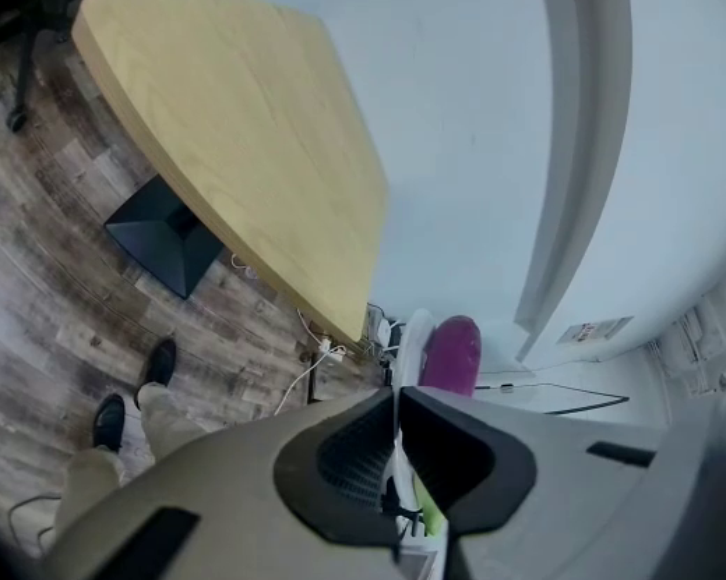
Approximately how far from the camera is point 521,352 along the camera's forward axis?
5.509 ft

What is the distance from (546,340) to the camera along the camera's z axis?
1.25 metres

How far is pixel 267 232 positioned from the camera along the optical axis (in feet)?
0.81

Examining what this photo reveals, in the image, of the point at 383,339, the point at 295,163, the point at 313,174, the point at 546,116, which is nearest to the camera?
the point at 295,163

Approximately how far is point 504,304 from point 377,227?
1.16 metres

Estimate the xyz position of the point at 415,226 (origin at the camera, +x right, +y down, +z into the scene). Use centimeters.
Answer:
(22.8, -28.4, 89.2)

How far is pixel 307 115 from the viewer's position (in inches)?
12.40

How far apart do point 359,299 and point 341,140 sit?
36.8 cm

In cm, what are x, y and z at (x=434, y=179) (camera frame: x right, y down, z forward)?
(25.7, -41.3, 69.2)

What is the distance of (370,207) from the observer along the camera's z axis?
1.834 feet

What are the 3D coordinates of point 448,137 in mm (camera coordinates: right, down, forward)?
(266, -504, 559)

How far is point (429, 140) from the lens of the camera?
58.3 cm

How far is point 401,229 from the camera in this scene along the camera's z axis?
0.92 metres

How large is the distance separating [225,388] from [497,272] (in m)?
1.48

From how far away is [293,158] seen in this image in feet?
0.95

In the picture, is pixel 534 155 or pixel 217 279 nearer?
pixel 534 155

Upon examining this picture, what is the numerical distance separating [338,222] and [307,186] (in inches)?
3.86

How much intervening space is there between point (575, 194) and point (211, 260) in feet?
5.10

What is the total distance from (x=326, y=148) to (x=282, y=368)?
1131 mm

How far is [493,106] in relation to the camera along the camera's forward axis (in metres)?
0.44

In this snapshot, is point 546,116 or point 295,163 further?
point 546,116

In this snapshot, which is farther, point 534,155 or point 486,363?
point 486,363

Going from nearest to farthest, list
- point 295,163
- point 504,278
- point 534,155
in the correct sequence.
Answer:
point 295,163, point 534,155, point 504,278
